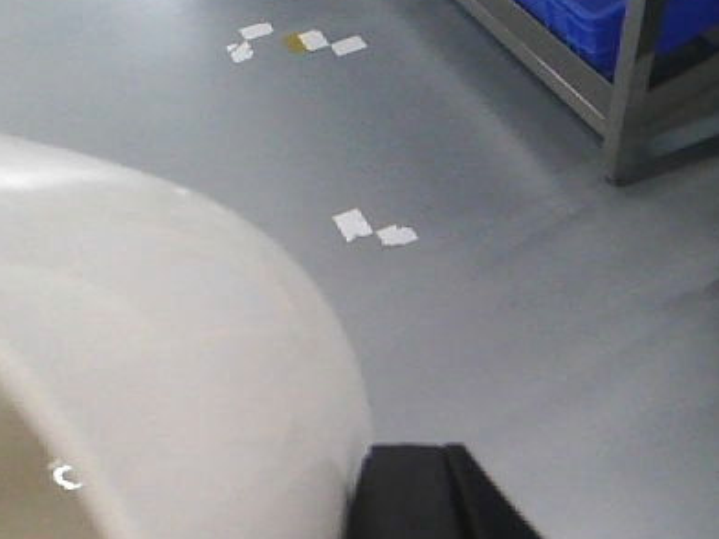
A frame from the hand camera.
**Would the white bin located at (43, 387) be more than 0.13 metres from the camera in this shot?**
no

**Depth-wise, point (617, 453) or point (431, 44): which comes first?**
point (617, 453)

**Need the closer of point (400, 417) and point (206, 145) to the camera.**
point (400, 417)

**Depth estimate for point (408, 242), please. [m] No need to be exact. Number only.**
1.5

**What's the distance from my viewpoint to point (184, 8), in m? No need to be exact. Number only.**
2.0

